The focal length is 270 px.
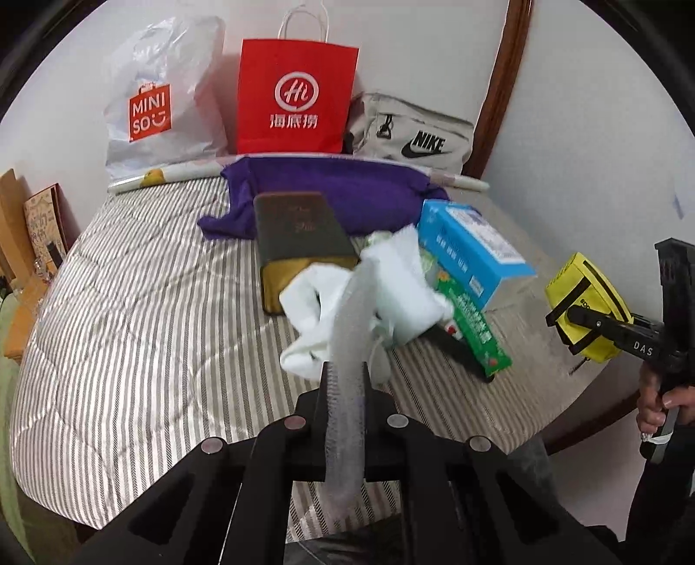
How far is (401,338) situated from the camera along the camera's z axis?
20.0 cm

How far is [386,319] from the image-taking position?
0.197m

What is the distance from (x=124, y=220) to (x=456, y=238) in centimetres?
47.4

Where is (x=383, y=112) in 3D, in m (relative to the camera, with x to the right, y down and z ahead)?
(0.090, -0.419, 0.479)

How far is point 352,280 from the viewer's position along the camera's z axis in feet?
0.567

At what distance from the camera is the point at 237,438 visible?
155 millimetres

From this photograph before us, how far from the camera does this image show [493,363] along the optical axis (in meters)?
0.228

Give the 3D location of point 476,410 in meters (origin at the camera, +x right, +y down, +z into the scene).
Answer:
(0.117, 0.095, 0.198)

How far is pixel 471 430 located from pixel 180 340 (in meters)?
0.256

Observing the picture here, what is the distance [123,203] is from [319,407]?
1.613 ft

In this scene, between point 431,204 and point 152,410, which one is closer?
point 152,410

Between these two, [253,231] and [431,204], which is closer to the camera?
[253,231]

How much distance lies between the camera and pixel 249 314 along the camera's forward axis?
22.6 cm

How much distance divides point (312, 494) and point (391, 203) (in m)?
0.411

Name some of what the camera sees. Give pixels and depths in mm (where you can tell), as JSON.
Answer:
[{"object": "grey Nike bag", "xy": [413, 135], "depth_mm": 502}, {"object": "purple towel", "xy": [330, 191]}, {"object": "white mesh bag", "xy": [348, 370]}, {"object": "pouch", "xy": [582, 291]}, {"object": "striped bed", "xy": [130, 326], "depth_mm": 189}, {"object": "green packet", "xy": [474, 330], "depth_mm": 249}]

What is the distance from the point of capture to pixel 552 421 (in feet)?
0.669

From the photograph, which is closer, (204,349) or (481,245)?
(204,349)

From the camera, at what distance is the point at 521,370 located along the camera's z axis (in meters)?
0.236
